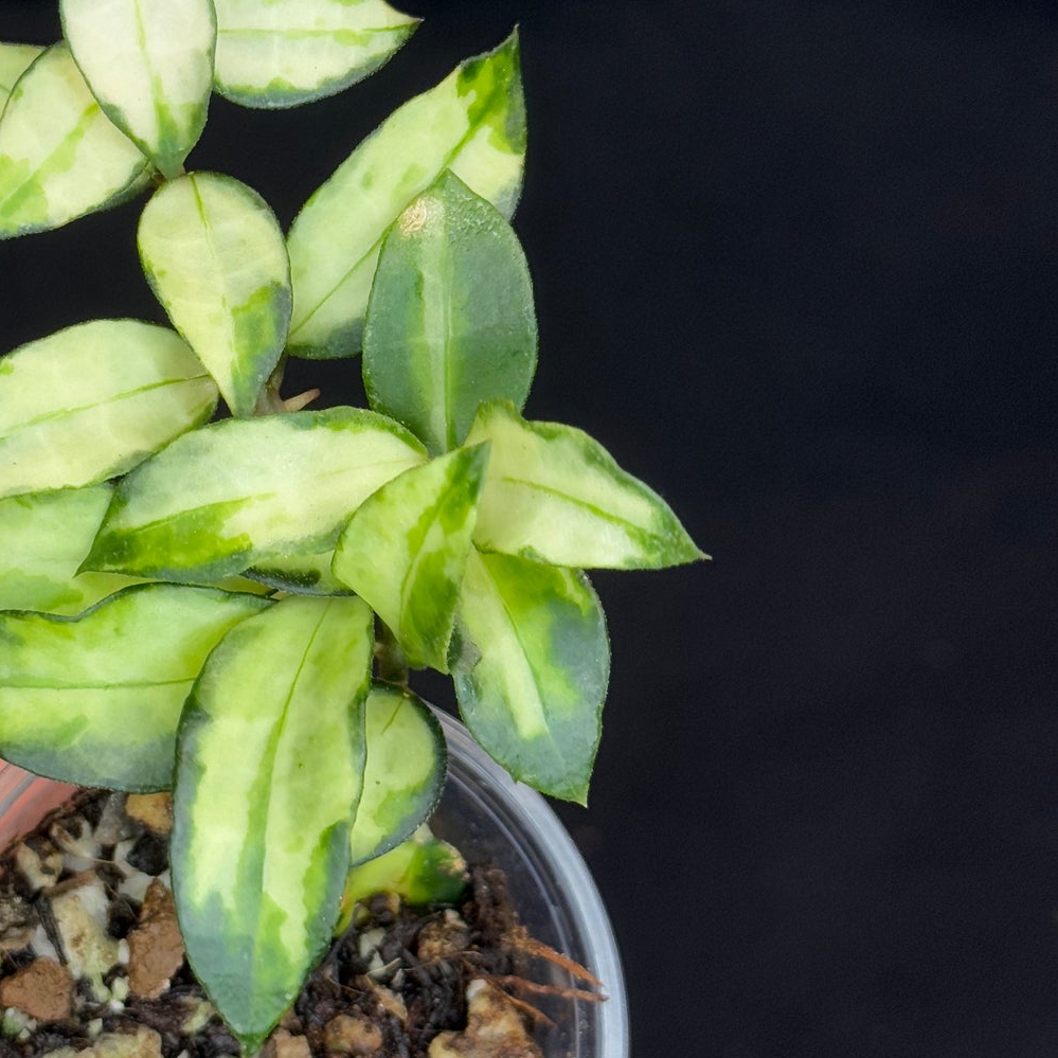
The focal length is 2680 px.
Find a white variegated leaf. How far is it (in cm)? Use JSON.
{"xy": [142, 39], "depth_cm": 23.9}
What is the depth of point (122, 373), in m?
0.260
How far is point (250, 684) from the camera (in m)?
0.245
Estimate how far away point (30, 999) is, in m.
0.295
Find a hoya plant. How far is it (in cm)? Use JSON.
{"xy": [187, 432], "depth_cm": 24.2}
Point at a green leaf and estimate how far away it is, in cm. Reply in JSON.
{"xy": [269, 802], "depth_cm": 24.2}
